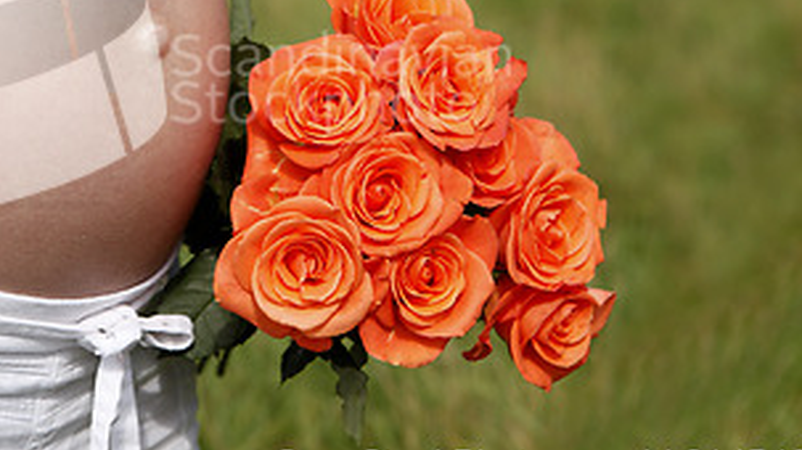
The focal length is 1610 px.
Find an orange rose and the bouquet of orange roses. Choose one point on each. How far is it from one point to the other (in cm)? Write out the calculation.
Orange rose: pixel (297, 273), depth ~ 73.4 cm
Bouquet of orange roses: pixel (393, 194), depth ~ 74.7 cm
Gap across the image ~ 5.7 cm
Depth gap = 74.7 - 73.4 = 1.3 cm
Distance = sqrt(gap across the image**2 + depth gap**2) = sqrt(5.7**2 + 1.3**2) = 5.8 cm
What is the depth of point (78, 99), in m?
0.74
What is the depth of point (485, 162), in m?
0.77
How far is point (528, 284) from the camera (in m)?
0.76
